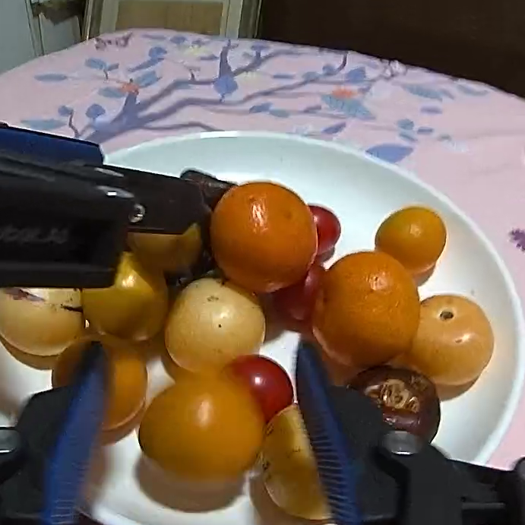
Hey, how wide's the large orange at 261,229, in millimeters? 42 millimeters
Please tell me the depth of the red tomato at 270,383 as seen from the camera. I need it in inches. 6.3 inches
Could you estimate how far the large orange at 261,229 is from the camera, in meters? 0.180 meters
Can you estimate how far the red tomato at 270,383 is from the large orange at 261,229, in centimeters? 5.8 centimeters
